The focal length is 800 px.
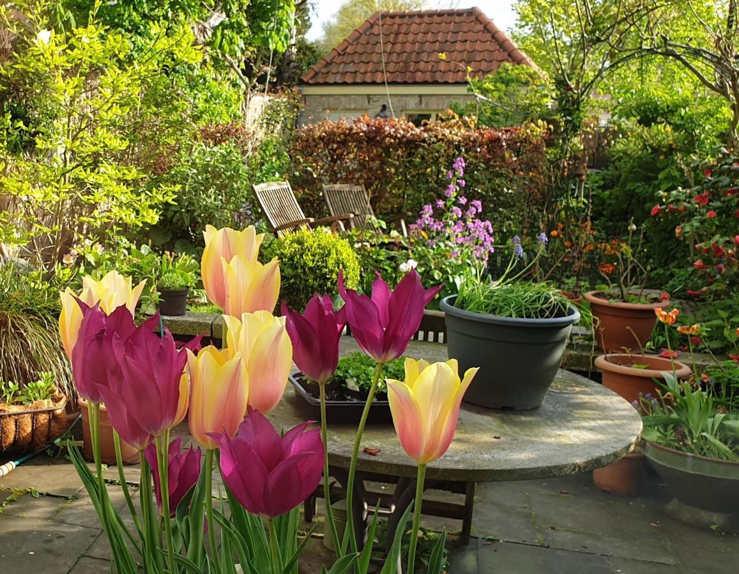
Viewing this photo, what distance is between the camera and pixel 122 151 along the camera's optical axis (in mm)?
6168

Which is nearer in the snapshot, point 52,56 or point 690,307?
point 52,56

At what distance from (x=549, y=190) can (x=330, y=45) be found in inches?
1112

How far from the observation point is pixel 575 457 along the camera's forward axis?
185cm

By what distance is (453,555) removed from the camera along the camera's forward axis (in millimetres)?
2924

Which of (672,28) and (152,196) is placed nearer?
(152,196)

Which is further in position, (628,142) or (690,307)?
(628,142)

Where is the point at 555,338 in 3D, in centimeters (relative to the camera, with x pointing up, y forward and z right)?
(-14, 216, 50)

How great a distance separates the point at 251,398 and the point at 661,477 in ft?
10.4

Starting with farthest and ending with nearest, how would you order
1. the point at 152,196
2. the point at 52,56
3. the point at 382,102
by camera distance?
the point at 382,102, the point at 152,196, the point at 52,56

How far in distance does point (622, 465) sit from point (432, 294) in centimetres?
316

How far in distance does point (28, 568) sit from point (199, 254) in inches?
159

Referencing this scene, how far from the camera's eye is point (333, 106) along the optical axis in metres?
15.0

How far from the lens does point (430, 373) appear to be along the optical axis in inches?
28.9

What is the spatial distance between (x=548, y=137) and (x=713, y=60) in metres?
1.86

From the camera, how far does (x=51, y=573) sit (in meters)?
2.69

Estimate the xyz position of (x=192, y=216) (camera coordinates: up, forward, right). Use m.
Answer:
(0.59, 6.71, -1.49)

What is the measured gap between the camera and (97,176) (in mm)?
4707

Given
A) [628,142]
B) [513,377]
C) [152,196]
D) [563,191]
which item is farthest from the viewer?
[628,142]

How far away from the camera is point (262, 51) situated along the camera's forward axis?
13.7 meters

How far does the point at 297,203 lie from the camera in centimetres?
791

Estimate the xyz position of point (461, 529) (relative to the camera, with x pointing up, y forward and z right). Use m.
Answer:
(-0.95, 3.13, 0.36)

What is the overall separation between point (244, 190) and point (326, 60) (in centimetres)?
882
